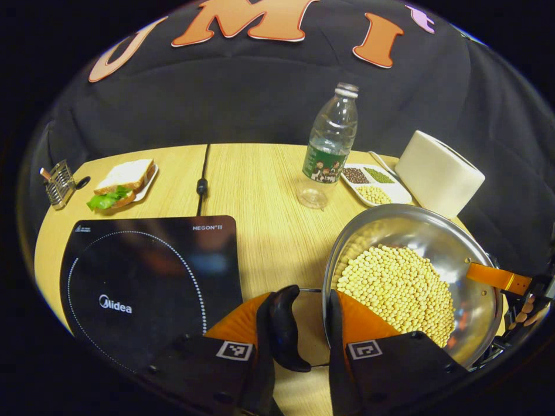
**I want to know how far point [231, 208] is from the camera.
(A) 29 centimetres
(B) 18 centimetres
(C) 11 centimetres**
A

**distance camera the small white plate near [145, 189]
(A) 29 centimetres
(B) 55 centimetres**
A

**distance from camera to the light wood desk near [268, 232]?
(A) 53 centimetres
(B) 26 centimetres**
B

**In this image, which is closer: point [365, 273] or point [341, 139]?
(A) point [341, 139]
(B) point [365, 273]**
B

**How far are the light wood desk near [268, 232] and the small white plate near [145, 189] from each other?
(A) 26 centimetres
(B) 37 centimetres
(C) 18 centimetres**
A

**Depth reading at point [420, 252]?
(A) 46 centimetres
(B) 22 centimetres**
B

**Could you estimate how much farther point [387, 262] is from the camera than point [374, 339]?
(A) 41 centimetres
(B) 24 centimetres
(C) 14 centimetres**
C

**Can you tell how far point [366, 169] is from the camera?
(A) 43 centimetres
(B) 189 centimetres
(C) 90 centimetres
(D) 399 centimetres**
A

